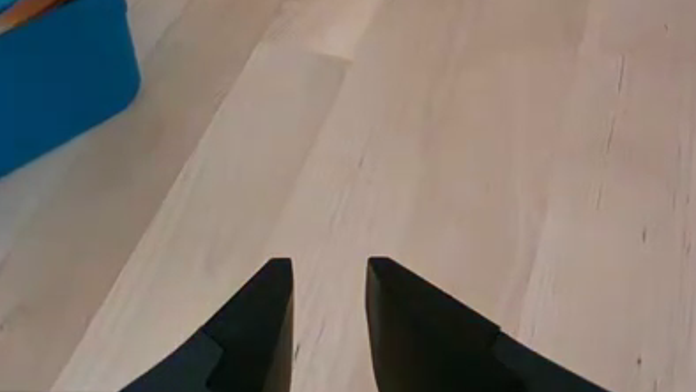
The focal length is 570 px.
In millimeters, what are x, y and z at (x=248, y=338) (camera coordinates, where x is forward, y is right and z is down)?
(71, -13, 18)

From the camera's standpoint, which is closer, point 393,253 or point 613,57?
point 393,253

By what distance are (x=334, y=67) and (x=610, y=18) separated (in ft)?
0.424

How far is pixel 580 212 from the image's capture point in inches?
8.89

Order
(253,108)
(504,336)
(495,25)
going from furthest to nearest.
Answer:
(495,25)
(253,108)
(504,336)

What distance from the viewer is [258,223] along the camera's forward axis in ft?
0.727

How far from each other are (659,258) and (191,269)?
0.551 ft

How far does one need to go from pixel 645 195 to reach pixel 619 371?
70mm

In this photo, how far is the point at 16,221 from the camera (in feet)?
0.721

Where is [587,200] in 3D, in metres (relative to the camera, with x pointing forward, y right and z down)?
(0.228, 0.089, 0.001)

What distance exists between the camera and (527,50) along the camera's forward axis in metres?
0.267

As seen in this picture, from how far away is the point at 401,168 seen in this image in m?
0.235

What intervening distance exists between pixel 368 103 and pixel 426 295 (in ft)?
0.564

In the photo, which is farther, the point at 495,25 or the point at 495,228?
the point at 495,25

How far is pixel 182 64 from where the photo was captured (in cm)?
26.4

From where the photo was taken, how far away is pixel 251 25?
277 millimetres

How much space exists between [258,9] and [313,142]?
8.8 cm

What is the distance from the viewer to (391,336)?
89 millimetres

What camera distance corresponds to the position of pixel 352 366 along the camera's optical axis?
0.195 meters

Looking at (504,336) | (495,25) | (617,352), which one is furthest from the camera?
(495,25)

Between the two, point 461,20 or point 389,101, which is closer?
point 389,101

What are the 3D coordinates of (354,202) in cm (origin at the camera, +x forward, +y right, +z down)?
(22.7, 0.2, 0.2)

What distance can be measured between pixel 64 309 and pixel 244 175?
0.283ft
